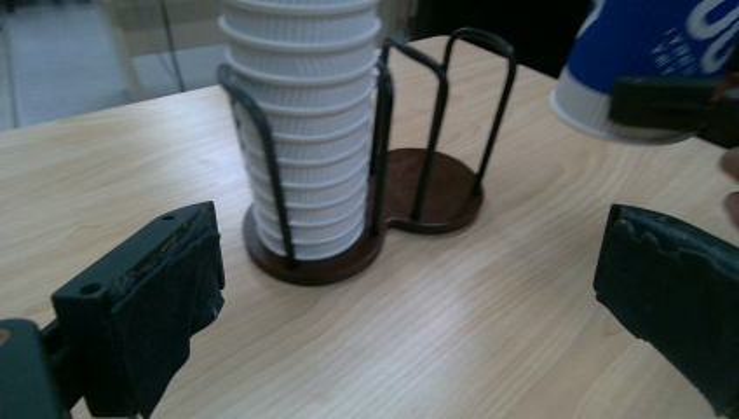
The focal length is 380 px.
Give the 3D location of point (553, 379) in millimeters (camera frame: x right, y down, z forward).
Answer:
(106, 98, 217)

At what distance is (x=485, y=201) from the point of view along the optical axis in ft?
1.101

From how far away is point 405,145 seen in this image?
0.395 meters

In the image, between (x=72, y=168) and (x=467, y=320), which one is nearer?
(x=467, y=320)

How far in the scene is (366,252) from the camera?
0.882 feet

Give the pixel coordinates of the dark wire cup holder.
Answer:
[427,196]

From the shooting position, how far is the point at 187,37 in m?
1.386

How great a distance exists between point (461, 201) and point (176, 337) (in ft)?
0.890

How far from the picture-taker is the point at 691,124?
176 millimetres

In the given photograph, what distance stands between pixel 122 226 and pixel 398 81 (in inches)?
14.78

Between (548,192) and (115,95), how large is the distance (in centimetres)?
205.8

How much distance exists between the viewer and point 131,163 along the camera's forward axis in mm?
345

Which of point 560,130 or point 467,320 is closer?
point 467,320

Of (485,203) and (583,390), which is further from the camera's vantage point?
(485,203)

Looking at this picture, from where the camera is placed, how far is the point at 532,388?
0.213 meters

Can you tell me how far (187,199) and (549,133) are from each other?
1.271 feet

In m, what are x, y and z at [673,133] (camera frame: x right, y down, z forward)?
(0.153, -0.039, 0.189)

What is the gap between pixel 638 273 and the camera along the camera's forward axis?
3.08 inches
